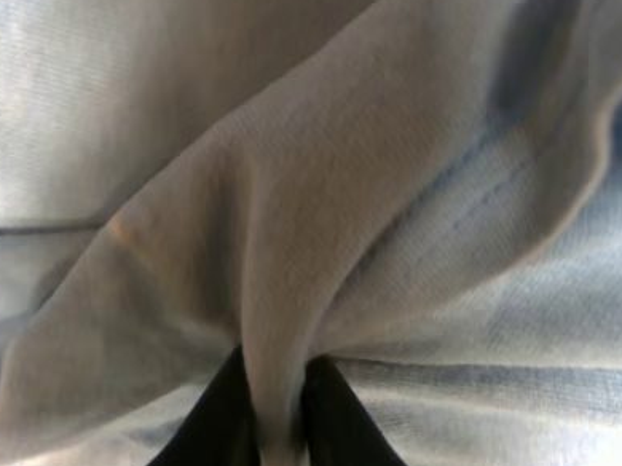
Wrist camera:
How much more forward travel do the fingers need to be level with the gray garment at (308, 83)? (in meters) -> The gray garment at (308, 83): 0.010 m.
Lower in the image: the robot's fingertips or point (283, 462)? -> Point (283, 462) is lower in the image.
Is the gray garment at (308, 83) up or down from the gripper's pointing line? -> Shift up.
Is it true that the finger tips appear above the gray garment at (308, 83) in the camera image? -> No.
